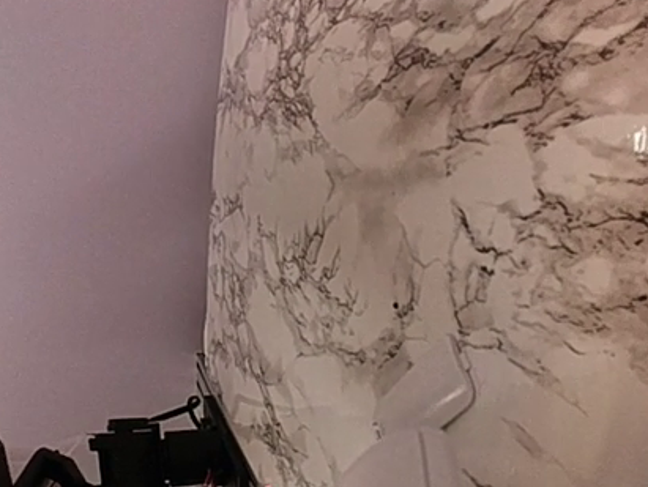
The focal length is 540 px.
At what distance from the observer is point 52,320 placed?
2.220ft

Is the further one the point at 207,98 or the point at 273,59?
the point at 207,98

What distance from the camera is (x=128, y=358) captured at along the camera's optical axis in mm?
722

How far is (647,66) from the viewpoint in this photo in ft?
0.361

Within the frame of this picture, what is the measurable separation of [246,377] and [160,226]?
312 mm

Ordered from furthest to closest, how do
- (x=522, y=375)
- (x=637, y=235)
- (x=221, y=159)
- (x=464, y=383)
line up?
1. (x=221, y=159)
2. (x=464, y=383)
3. (x=522, y=375)
4. (x=637, y=235)

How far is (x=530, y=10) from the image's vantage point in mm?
149

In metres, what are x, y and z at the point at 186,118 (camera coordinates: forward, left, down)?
(0.693, 0.181, -0.165)

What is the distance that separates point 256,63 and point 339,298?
281mm

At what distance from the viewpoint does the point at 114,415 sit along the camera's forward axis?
2.393 ft

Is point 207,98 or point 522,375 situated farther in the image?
point 207,98

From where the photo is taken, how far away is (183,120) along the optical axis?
2.271 ft

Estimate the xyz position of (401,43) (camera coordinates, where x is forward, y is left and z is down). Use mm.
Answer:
(226, -33, -88)

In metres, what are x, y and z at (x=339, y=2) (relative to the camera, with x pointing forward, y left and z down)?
(0.294, -0.008, -0.140)

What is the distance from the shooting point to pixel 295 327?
13.55 inches

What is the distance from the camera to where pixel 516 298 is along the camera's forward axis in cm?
15.4

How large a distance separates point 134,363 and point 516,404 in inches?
26.49

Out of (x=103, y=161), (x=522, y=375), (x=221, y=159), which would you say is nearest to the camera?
(x=522, y=375)

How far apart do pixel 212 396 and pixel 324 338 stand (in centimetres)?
38.8

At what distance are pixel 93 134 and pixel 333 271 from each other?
50.7cm

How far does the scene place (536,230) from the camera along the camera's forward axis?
0.482 ft

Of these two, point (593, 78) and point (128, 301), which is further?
point (128, 301)

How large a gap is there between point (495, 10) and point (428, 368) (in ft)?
0.422
